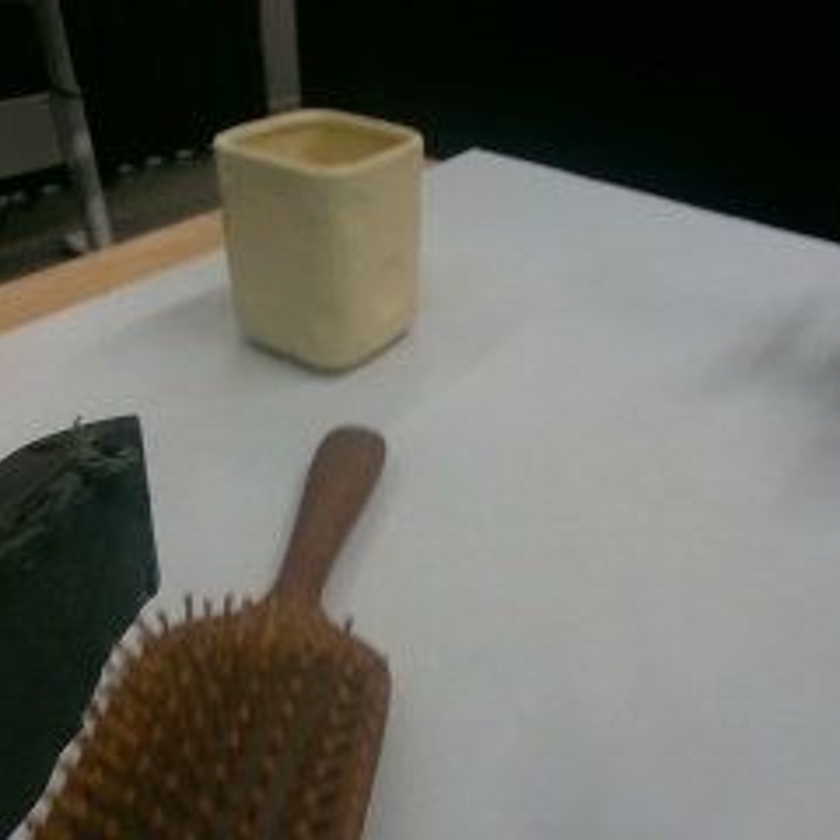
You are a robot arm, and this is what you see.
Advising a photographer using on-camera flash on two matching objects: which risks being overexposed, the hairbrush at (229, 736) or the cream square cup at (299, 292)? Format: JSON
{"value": "the hairbrush"}
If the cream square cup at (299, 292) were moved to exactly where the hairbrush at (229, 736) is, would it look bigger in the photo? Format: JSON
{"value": "yes"}
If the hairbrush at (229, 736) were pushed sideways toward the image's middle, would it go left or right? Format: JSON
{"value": "right"}
